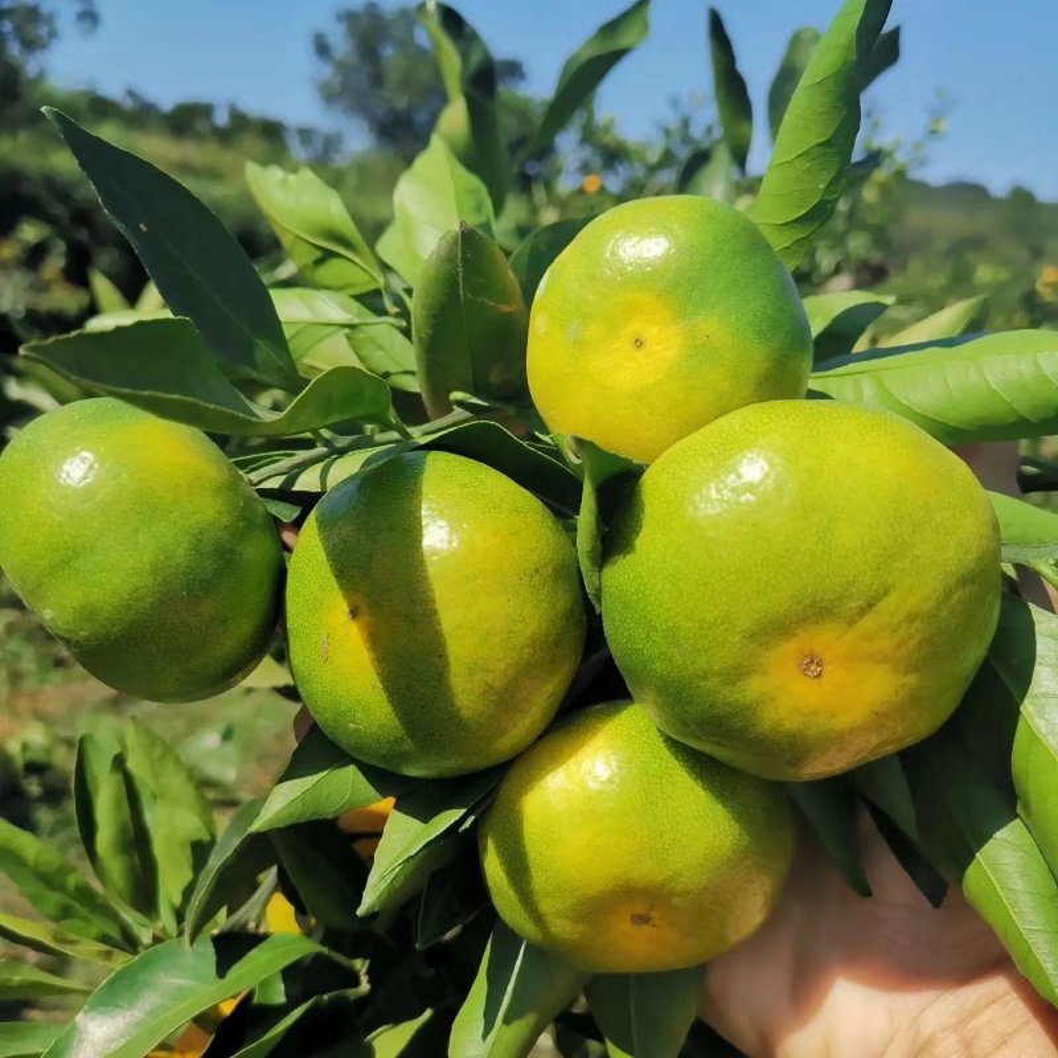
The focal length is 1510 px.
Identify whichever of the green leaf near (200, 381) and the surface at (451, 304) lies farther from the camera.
surface at (451, 304)
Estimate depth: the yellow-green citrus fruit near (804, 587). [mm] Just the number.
281
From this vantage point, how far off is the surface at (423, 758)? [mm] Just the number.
311
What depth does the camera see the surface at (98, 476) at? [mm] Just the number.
313
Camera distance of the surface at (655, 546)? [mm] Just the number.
293
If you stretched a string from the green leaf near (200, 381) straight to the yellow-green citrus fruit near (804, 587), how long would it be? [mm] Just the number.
117
